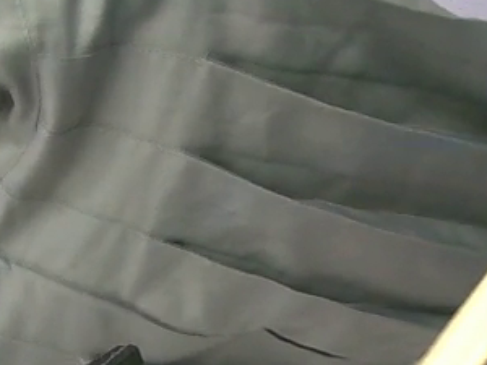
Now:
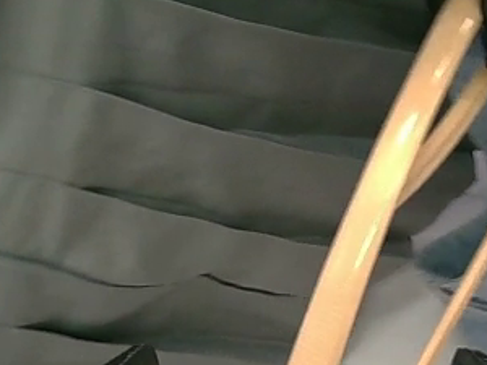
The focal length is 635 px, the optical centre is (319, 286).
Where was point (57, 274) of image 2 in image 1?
[129, 314]
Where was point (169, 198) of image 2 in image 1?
[241, 257]
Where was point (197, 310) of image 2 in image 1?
[252, 360]
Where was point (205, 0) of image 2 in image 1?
[301, 84]
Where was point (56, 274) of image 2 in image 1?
[127, 314]
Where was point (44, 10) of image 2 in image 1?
[154, 82]
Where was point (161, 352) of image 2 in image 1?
out of view
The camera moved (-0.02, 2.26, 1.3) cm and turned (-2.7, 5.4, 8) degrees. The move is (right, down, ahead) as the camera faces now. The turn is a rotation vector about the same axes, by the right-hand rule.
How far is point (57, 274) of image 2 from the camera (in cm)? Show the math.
In image 1: (129, 314)
Lens distortion: small
Without the rotation = (129, 314) rotated by (2.7, -5.4, -8) degrees = (66, 316)
Parallax in y = 316 - 274 = 42 px
Pixels from centre = 316 - 286 = 30 px
Depth = (focal length * move down - pixels from centre * move ahead) / parallax = (635 * 2.26 - 30 * 1.3) / 42 = (1435.1 - 39) / 42 = 1396.1 / 42 = 33.2 cm
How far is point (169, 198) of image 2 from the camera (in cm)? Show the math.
In image 1: (241, 257)
Lens distortion: small
Without the rotation = (241, 257) rotated by (2.7, -5.4, -8) degrees = (174, 242)
Parallax in y = 242 - 198 = 44 px
Pixels from centre = 242 - 286 = -44 px
Depth = (focal length * move down - pixels from centre * move ahead) / parallax = (635 * 2.26 - (-44) * 1.3) / 44 = (1435.1 - (-57.2)) / 44 = 1492.3 / 44 = 33.9 cm
